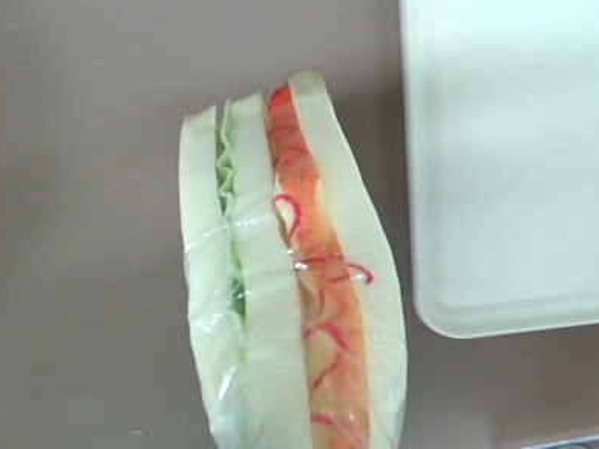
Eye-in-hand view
From this vantage point, how far off is the spot at (553, 380), in millimetres?
Answer:
411
The sandwich located at (293, 293) from the spot at (435, 195), distance, in millimetres?
Answer:
244
How far into the scene is the sandwich located at (293, 293), counting from the camera, in millimetres?
Answer:
131
Who's farther from the camera here, the spot at (374, 360) or the spot at (523, 305)?
Answer:
spot at (523, 305)
Depth reading at the spot at (518, 66), in millimetres?
Answer:
329
Using depth, how far is the spot at (518, 66) from the spot at (293, 201), in millimetres?
Answer:
234
Where along the depth axis is the spot at (435, 195), counting from the camera, in millimetres?
Answer:
357
Camera distance of the spot at (593, 294), in millimetres?
Answer:
384
